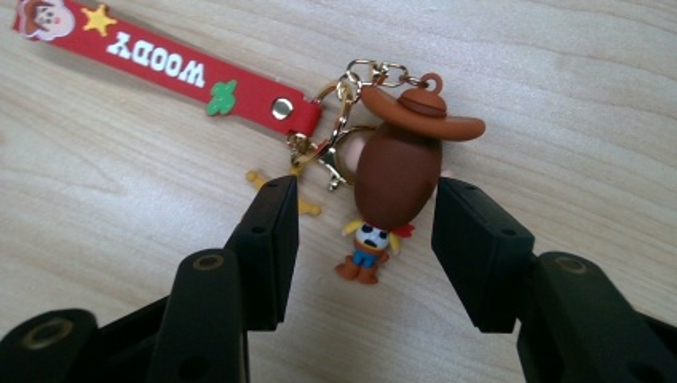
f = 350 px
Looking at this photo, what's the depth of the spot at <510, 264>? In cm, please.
About 7.1 cm from the camera.
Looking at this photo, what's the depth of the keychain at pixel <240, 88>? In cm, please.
About 12.5 cm from the camera.
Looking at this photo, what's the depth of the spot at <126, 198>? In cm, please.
About 13.4 cm from the camera.
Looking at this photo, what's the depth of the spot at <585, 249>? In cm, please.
About 13.3 cm from the camera.
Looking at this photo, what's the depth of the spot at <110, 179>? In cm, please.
About 13.4 cm from the camera.
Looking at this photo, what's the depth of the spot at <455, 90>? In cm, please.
About 12.9 cm from the camera.
